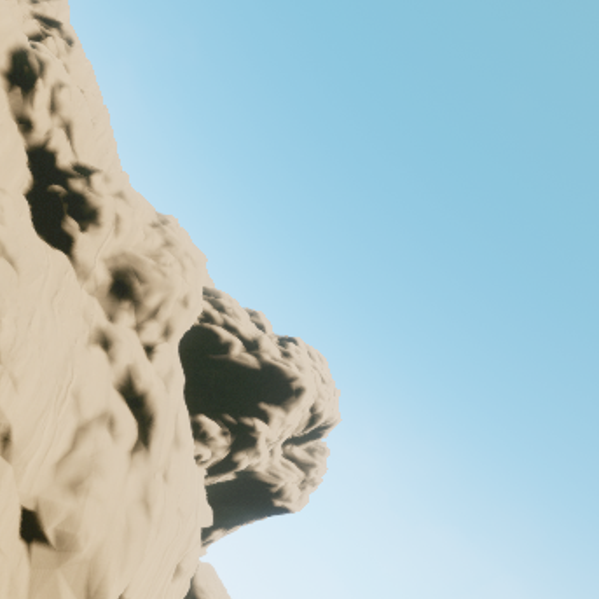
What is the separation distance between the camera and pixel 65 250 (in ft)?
97.6

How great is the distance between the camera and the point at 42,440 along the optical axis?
2113 centimetres

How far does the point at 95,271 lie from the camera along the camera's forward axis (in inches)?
1194

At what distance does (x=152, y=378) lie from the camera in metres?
28.7

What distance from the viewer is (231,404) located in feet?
151

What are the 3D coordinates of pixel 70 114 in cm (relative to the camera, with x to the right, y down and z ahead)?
(-1473, -1183, 3422)

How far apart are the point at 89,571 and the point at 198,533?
9278 millimetres

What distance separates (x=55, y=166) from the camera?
3248 cm

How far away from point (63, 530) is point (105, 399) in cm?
630

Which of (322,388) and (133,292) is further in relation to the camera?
(322,388)

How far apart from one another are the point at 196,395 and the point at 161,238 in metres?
14.1

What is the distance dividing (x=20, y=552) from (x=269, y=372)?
30164 millimetres

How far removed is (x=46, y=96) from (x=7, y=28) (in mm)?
4172

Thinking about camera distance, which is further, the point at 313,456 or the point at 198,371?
the point at 313,456

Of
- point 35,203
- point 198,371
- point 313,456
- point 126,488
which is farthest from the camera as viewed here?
point 313,456

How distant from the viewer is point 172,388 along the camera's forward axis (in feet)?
96.8

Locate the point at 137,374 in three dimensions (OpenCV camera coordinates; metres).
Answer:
(-8.46, 3.83, 28.16)

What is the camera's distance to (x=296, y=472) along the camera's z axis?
2259 inches

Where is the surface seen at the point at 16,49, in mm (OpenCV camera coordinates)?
(-17115, -15021, 31854)

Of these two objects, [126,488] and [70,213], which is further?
[70,213]

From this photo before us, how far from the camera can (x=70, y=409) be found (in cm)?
2335

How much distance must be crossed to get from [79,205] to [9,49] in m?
10.2

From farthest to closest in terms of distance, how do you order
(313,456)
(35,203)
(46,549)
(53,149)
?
(313,456)
(53,149)
(35,203)
(46,549)
